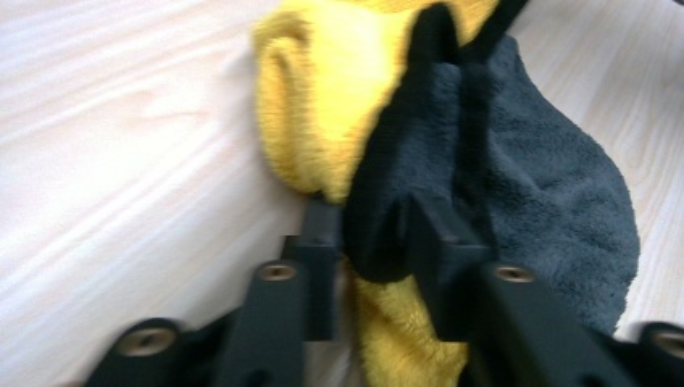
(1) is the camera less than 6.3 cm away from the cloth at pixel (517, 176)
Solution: No.
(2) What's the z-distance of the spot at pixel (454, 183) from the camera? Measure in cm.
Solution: ~10.4 cm.
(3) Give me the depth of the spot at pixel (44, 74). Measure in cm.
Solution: ~13.1 cm.
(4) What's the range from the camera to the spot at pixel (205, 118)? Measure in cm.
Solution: ~13.9 cm.
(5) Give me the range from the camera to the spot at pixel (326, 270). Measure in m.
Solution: ~0.074 m.
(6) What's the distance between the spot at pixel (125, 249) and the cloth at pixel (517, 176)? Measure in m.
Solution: ~0.131 m.
